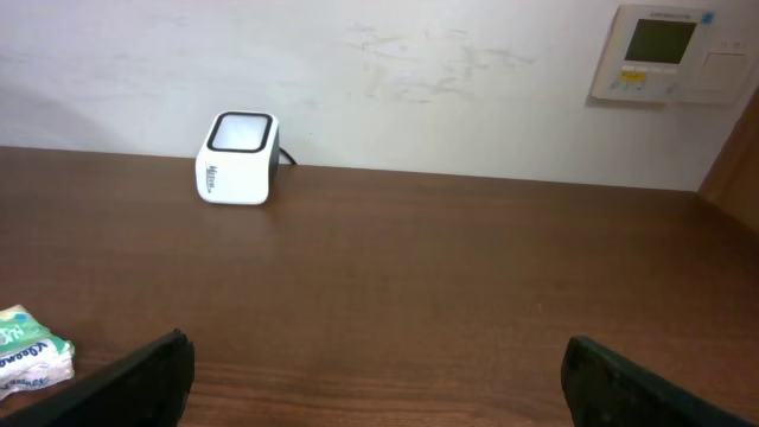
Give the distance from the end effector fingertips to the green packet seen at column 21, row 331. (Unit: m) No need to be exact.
roughly 0.29 m

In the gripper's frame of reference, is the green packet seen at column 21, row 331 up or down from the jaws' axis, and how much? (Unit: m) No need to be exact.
0.11 m down

